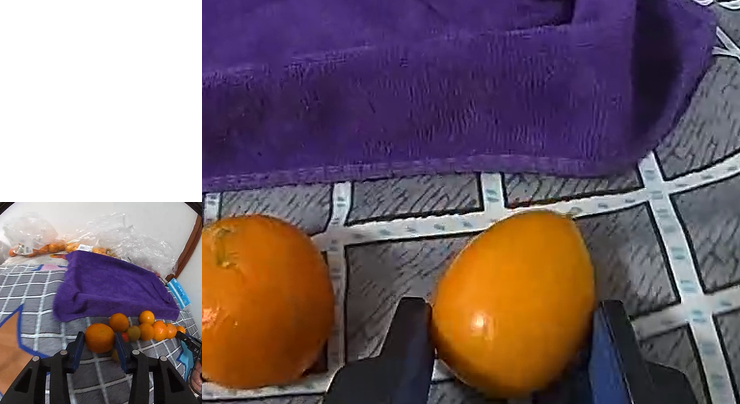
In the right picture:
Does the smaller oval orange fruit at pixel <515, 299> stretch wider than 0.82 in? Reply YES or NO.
YES
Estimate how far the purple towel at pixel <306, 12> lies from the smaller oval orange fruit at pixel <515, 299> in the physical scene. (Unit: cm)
15.6
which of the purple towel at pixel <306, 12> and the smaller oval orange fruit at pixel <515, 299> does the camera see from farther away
purple towel
